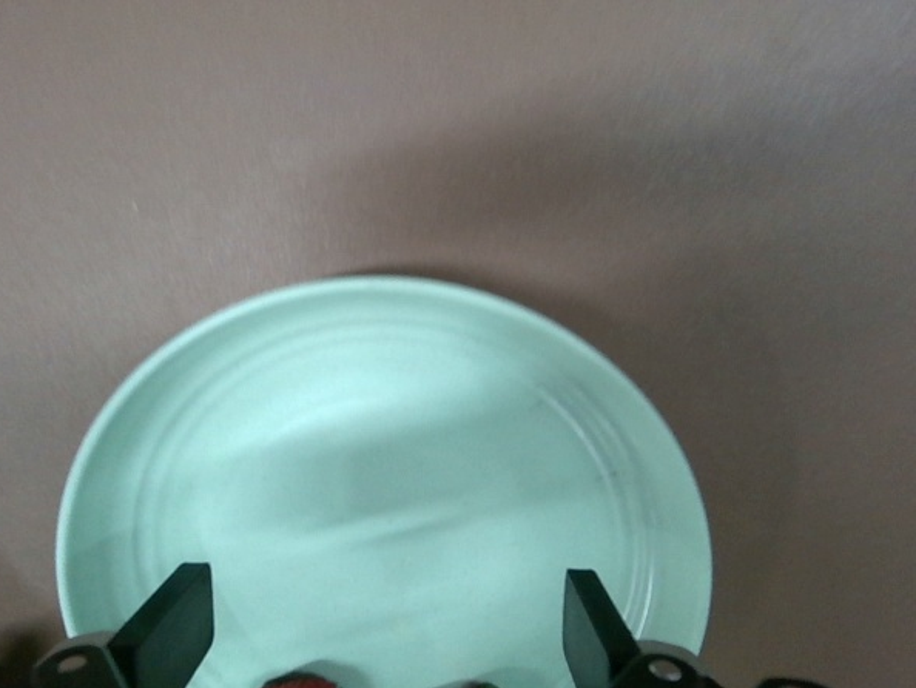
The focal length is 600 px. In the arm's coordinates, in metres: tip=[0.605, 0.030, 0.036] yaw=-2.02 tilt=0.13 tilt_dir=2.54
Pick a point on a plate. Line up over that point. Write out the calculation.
Plate: pixel (389, 458)
Spot straight below the gripper: (398, 540)
Error right in the image ≈ -0.002 m
Error up in the image ≈ 0.029 m
Image right, in the arm's axes = (cos(yaw), sin(yaw)) = (cos(-2.02), sin(-2.02)) = (-0.434, -0.901)
Image up, in the arm's axes = (-sin(yaw), cos(yaw)) = (0.901, -0.434)
Move = error right × image right + error up × image up = -0.002 × (-0.434, -0.901) + 0.029 × (0.901, -0.434) = (0.027, -0.011) m
Goal = tip + move = (0.605, 0.030) + (0.027, -0.011) = (0.632, 0.019) m
Length of the move = √(0.027² + (-0.011)²) = 0.029 m
Lined up to begin with (within 0.02 m)? 0.029 ≥ 0.02, so no
